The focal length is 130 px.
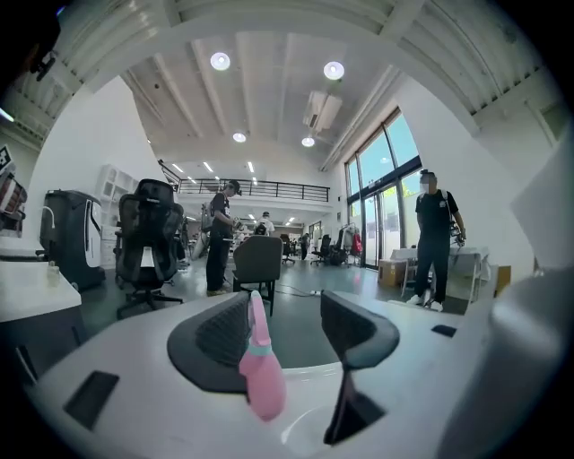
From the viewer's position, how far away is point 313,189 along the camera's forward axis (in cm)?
615.8

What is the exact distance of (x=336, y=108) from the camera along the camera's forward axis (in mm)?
3270

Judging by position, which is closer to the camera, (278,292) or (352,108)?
(278,292)

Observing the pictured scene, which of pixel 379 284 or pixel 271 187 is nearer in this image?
pixel 379 284

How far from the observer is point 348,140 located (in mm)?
4140

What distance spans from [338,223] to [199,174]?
23.825ft

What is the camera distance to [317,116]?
3.638m

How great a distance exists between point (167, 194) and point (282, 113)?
5.409 meters

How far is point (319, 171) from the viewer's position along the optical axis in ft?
20.330

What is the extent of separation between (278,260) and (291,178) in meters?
5.540

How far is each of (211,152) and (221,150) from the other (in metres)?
0.540

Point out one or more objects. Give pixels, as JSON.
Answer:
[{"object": "spray bottle", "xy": [261, 369]}]

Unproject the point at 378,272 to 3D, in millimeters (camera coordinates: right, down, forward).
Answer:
(1913, 923, 2346)

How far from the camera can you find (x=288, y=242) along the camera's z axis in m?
4.885

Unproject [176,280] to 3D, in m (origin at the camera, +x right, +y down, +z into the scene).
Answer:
(-1.780, 0.874, 1.768)

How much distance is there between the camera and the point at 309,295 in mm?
1770

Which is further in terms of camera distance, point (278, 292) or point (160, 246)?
point (278, 292)

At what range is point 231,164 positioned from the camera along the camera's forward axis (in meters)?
5.938
